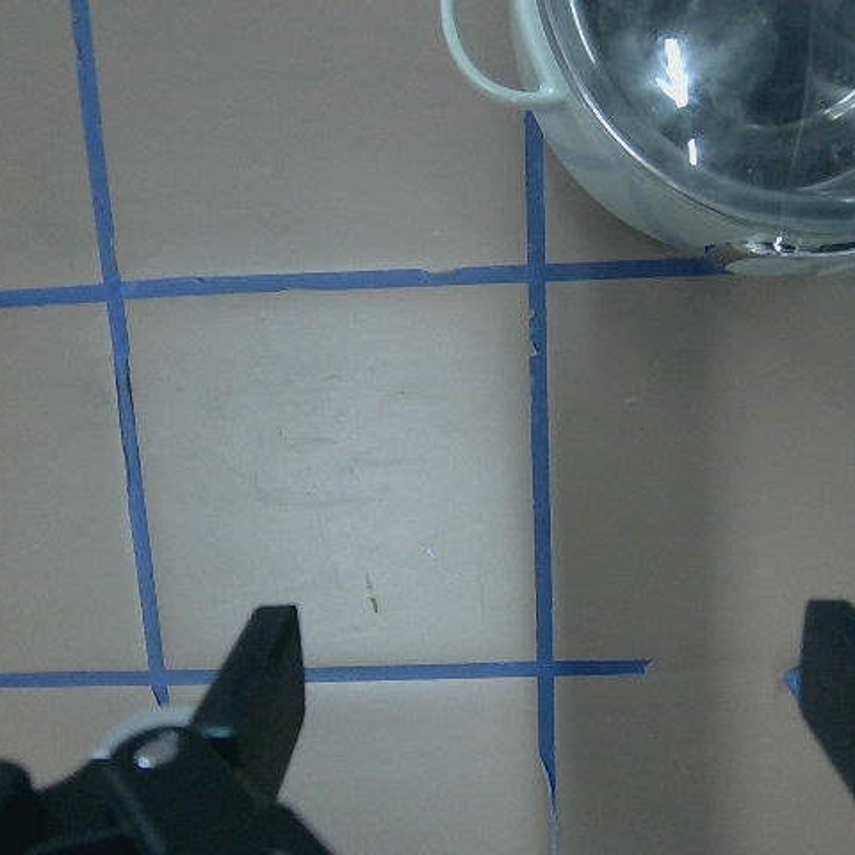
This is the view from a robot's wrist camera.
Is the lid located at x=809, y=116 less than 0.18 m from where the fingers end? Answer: no
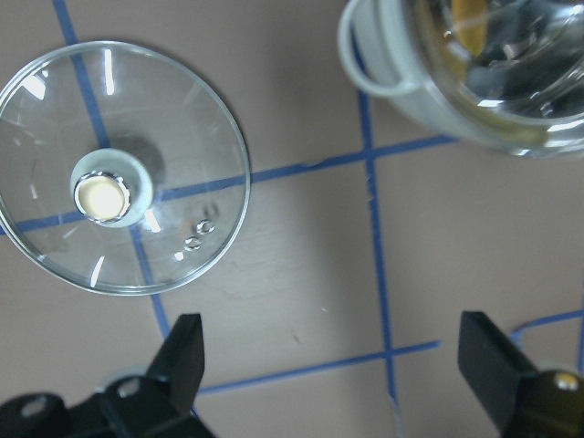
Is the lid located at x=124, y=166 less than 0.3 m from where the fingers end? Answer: yes
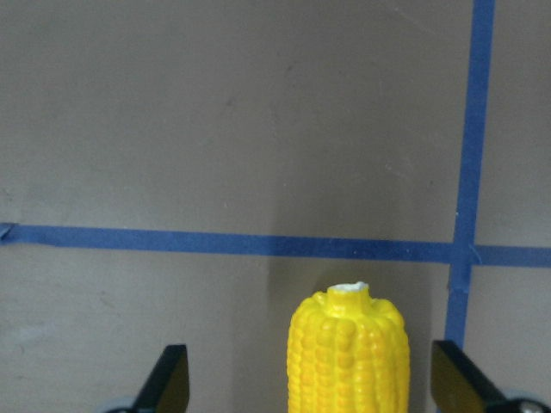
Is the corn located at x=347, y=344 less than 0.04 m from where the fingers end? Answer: yes
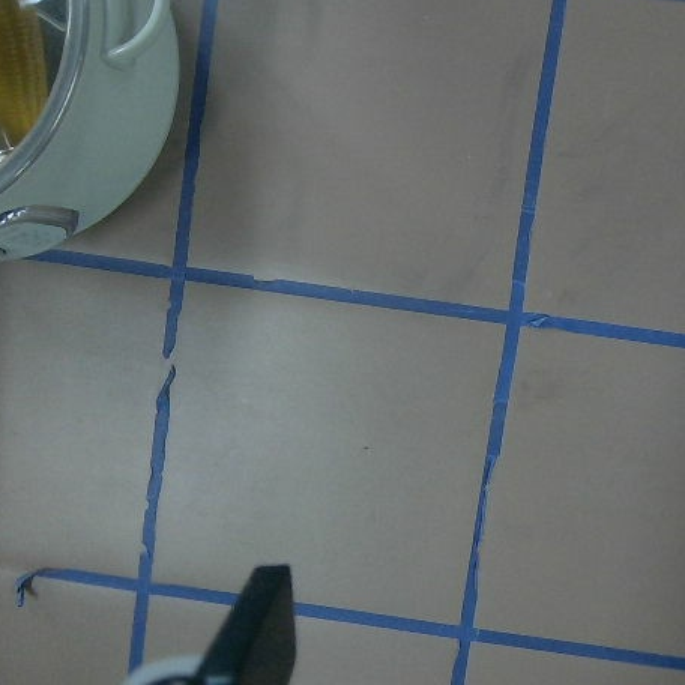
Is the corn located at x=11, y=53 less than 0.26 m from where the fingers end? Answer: no
